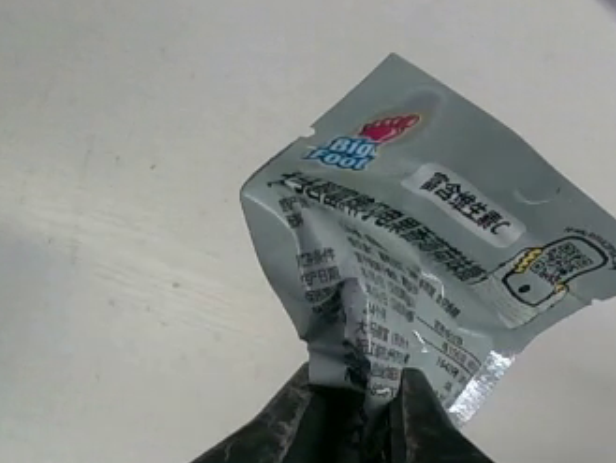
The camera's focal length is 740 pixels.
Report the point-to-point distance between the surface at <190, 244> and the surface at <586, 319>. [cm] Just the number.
32.8
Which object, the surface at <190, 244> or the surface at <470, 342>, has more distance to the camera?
surface at <190, 244>
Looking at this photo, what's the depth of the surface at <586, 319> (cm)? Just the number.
55.8
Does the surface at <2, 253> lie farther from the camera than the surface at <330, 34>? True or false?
False
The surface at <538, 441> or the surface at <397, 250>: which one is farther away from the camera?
surface at <538, 441>
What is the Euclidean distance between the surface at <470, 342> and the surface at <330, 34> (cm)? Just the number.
32.9
